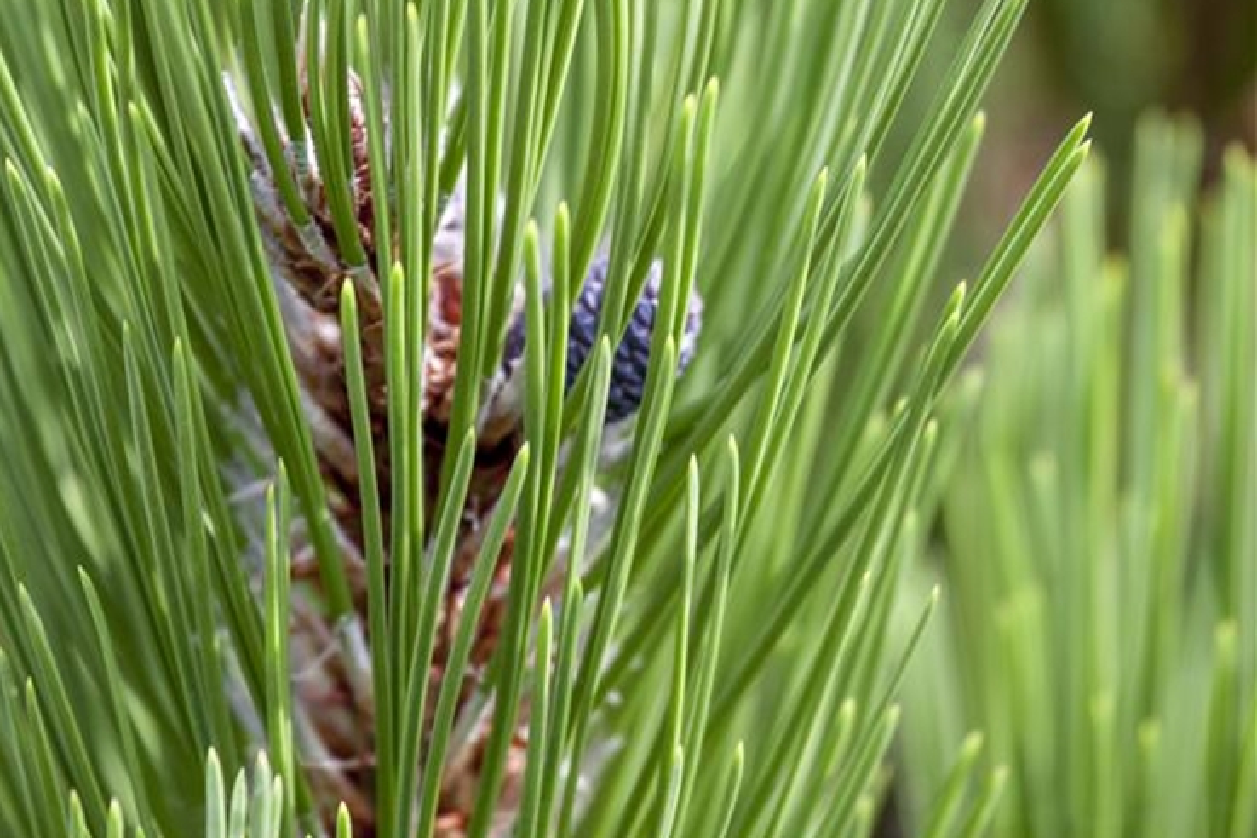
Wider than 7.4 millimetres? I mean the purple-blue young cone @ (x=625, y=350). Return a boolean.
True
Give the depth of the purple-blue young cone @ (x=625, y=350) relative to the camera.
About 356 millimetres.
